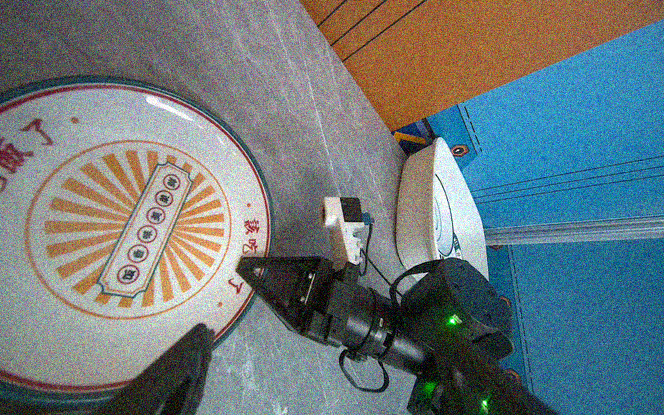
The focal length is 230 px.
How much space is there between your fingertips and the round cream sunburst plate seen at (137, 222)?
0.173 m

